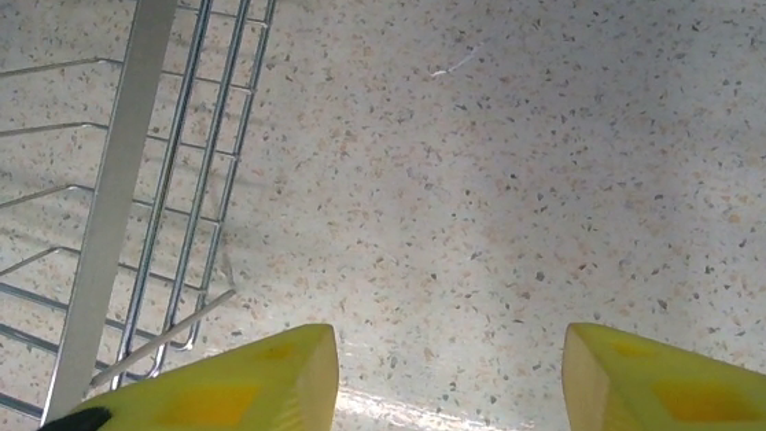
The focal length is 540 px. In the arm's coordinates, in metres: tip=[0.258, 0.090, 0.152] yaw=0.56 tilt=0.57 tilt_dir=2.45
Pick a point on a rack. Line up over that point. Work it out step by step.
Rack: at (114, 214)
Going straight down, the gripper lands at: (514, 257)
Gap right in the picture ≈ -0.105 m
Gap up in the picture ≈ 0.022 m
Picture right, in the arm's axes = (cos(yaw), sin(yaw)) = (cos(0.56), sin(0.56)) = (0.847, 0.531)
Picture up, in the arm's axes = (-sin(yaw), cos(yaw)) = (-0.531, 0.847)
Move = gap right × picture right + gap up × picture up = -0.105 × (0.847, 0.531) + 0.022 × (-0.531, 0.847) = (-0.101, -0.037) m
New position = tip + move = (0.258, 0.090) + (-0.101, -0.037) = (0.157, 0.053) m
Length of the move = √((-0.101)² + (-0.037)²) = 0.108 m
Lined up before the move (within 0.02 m)? 0.108 ≥ 0.02, so no
